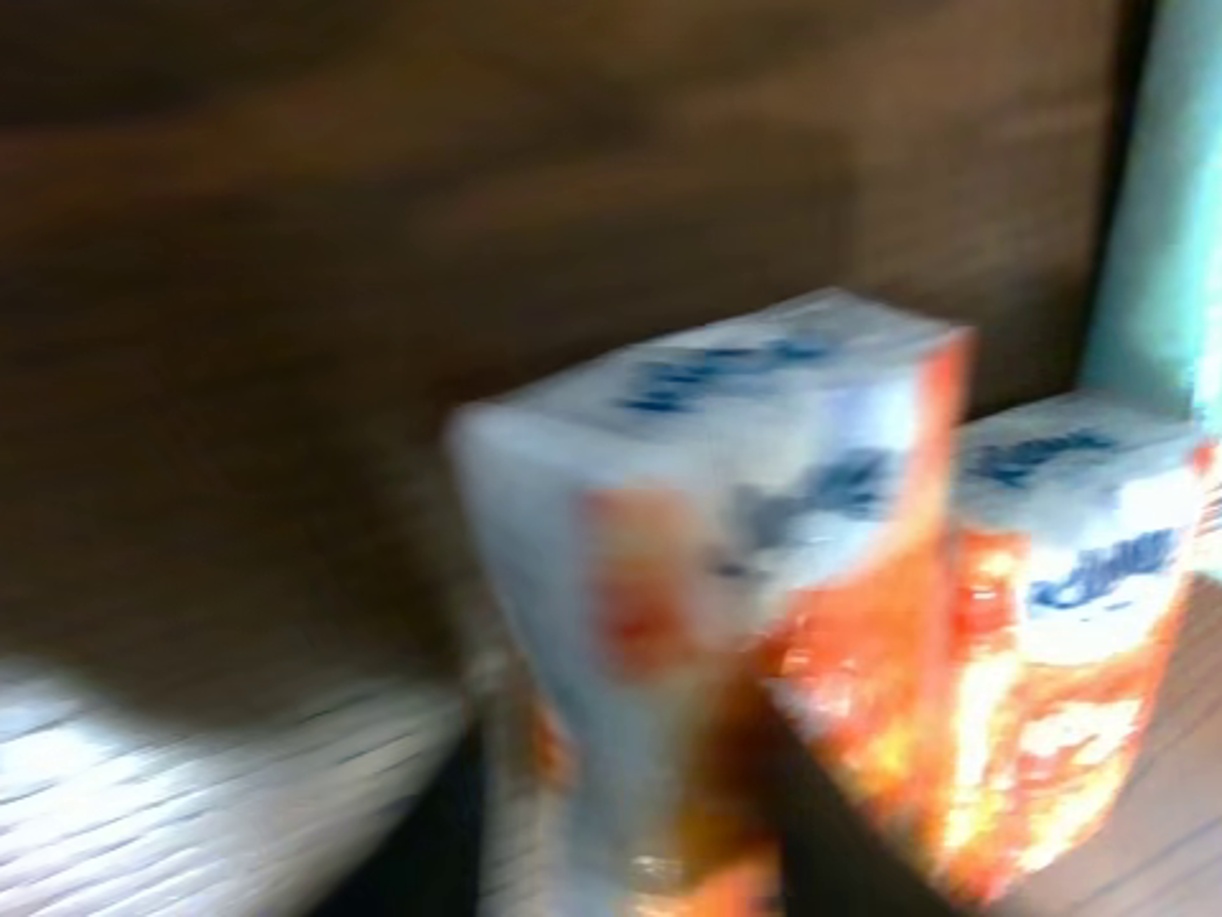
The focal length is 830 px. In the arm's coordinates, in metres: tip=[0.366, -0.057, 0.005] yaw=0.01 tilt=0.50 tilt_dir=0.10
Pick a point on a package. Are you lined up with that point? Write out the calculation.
Package: pixel (706, 480)
Spot straight below the gripper: (614, 758)
Gap right in the picture ≈ 0.003 m
Gap up in the picture ≈ 0.039 m
Picture right, in the arm's axes = (cos(yaw), sin(yaw)) = (cos(0.01), sin(0.01)) = (1.000, 0.010)
Picture up, in the arm's axes = (-sin(yaw), cos(yaw)) = (-0.010, 1.000)
Move = gap right × picture right + gap up × picture up = 0.003 × (1.000, 0.010) + 0.039 × (-0.010, 1.000) = (0.003, 0.039) m
Goal = tip + move = (0.366, -0.057) + (0.003, 0.039) = (0.369, -0.018) m
Distance to move = √(0.003² + 0.039²) = 0.039 m
Lined up (within 0.02 m)? 0.039 ≥ 0.02, so no
